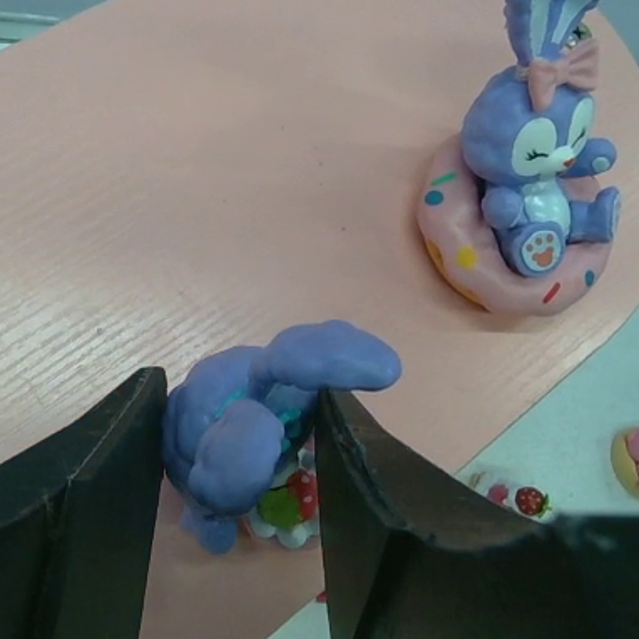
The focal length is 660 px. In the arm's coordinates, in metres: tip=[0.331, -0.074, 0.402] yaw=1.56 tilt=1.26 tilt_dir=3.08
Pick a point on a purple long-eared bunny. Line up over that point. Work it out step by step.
Purple long-eared bunny: at (240, 414)
Going straight down, the gripper lands at: (238, 389)
Offset right in the picture ≈ -0.003 m
Offset up in the picture ≈ -0.011 m
Picture right, in the arm's axes = (cos(yaw), sin(yaw)) = (cos(1.56), sin(1.56)) = (0.011, 1.000)
Picture up, in the arm's axes = (-sin(yaw), cos(yaw)) = (-1.000, 0.011)
Move = offset right · picture right + offset up · picture up = -0.003 · (0.011, 1.000) + (-0.011) · (-1.000, 0.011) = (0.011, -0.003) m
New position = tip + move = (0.331, -0.074) + (0.011, -0.003) = (0.342, -0.077) m
Length of the move = √(0.011² + (-0.003)²) = 0.011 m
Lined up before the move (within 0.02 m)? 0.011 < 0.02, so yes
